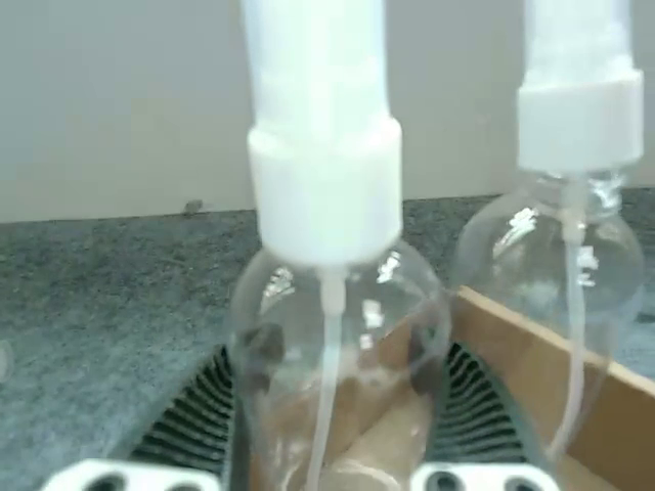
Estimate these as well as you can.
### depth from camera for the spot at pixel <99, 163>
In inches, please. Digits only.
10.9

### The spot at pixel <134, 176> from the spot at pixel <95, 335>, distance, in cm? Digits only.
11.4

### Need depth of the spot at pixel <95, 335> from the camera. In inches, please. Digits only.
8.1

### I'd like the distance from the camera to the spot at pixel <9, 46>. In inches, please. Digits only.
9.3

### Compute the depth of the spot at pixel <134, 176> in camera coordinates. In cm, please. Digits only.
28.3

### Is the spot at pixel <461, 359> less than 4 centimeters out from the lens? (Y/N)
N

